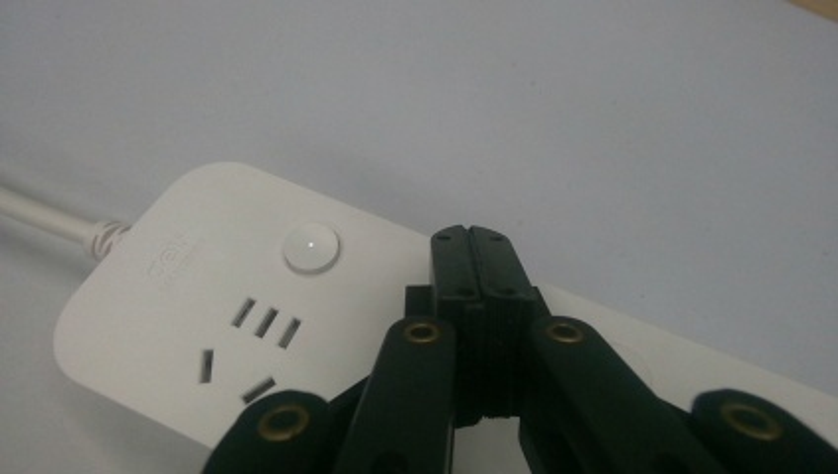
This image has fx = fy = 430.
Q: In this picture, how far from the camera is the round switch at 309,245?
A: Maybe 11.0 cm.
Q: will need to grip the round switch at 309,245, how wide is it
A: 1.4 cm or so.
